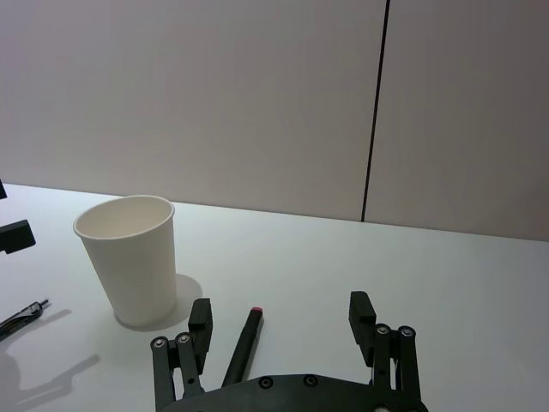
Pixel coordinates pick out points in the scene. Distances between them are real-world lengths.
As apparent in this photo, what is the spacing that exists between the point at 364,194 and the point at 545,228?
0.825 ft

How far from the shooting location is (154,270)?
0.319 m

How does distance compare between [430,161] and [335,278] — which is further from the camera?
[430,161]

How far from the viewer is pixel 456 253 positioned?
458 millimetres

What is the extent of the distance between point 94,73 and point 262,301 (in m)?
0.437

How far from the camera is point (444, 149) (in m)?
0.452

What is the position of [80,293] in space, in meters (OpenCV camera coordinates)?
(-0.225, 0.102, 0.393)

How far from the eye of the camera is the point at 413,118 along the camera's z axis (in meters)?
0.443

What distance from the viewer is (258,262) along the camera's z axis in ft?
1.464

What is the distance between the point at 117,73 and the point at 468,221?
57.5cm

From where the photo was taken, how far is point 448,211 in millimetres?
492

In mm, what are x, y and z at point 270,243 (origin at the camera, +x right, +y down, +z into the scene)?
(-2, 53, 483)

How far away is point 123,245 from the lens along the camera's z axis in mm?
286

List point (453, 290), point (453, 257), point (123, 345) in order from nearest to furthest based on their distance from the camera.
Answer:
point (123, 345)
point (453, 290)
point (453, 257)

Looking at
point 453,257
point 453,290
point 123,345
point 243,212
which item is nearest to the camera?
point 123,345

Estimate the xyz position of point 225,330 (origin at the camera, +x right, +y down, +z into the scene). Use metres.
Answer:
(-0.048, 0.128, 0.348)

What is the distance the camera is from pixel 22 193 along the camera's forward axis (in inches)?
24.85

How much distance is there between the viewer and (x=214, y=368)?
0.311m

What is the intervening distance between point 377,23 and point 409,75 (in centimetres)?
7.4

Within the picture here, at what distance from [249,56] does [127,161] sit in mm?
288

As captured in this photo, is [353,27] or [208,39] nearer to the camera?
[353,27]

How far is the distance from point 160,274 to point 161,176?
11.81 inches

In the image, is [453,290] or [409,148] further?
[409,148]
